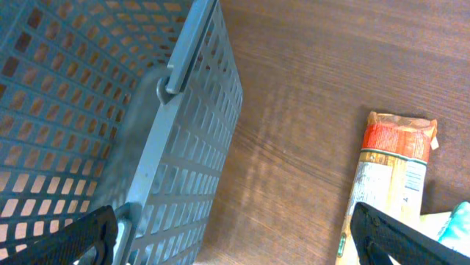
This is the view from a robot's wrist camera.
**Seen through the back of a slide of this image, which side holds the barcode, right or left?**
Left.

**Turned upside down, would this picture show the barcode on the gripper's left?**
Yes.

